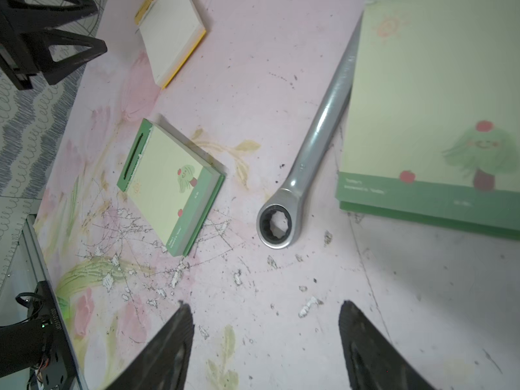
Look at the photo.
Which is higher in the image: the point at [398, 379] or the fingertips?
the fingertips
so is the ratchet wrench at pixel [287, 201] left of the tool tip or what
no
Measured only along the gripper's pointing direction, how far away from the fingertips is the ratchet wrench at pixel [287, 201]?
about 85 millimetres
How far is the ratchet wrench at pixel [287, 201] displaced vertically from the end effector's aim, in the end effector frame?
up by 6 millimetres
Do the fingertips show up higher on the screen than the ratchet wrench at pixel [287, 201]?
no
